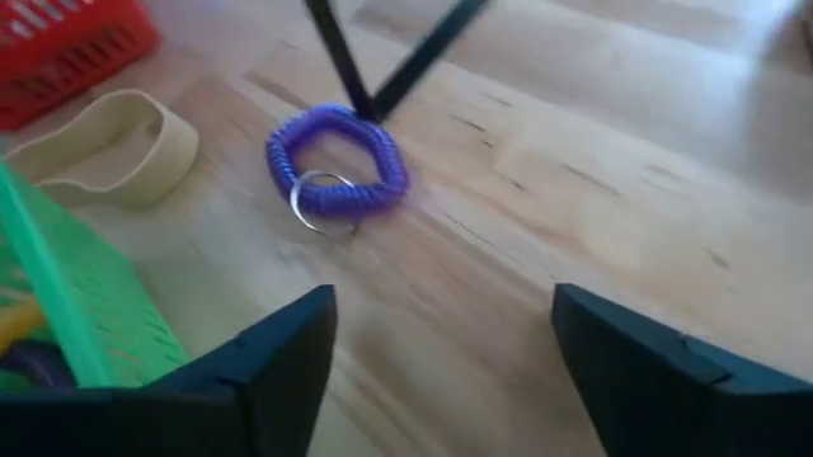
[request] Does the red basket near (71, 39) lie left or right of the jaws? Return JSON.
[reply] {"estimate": "left"}
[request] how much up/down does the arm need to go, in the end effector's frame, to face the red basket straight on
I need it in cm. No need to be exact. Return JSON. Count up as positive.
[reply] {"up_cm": 7}
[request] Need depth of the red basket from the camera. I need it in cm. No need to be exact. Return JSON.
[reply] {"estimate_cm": 18}
